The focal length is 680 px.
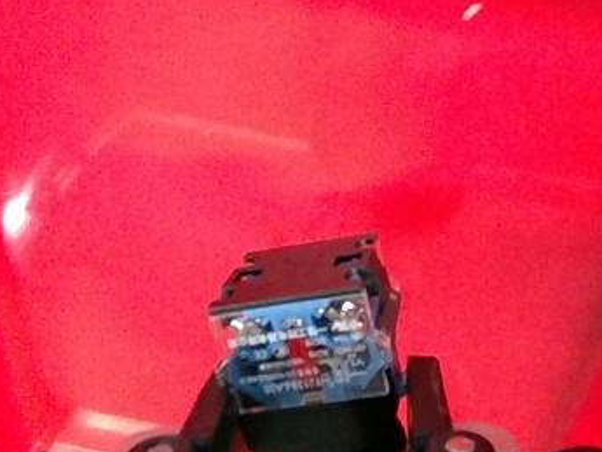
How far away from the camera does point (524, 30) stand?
15.5 cm

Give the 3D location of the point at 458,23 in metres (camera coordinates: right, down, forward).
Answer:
(0.038, -0.049, 0.158)

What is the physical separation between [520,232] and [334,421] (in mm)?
84

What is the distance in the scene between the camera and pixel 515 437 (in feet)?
0.781

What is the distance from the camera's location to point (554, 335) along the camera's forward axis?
8.19 inches

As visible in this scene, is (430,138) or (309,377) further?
(430,138)

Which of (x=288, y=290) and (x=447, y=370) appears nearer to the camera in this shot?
(x=288, y=290)

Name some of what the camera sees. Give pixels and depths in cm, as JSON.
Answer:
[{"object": "button", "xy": [306, 346], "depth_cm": 13.4}]

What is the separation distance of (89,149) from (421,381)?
119 millimetres

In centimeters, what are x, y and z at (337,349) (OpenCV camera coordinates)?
(0.7, 2.4, 13.3)

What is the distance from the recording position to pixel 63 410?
11.27 inches

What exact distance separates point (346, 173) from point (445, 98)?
0.036 meters

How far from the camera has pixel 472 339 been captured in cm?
21.5

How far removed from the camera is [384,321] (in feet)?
0.454

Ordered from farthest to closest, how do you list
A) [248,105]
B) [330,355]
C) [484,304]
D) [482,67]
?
[484,304] > [248,105] > [482,67] > [330,355]

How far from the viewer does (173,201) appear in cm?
20.8

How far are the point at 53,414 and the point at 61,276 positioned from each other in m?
0.080

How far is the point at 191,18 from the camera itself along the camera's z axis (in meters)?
0.172
